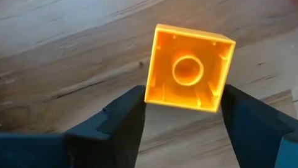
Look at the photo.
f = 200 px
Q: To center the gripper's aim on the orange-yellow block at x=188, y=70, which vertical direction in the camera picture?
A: Up.
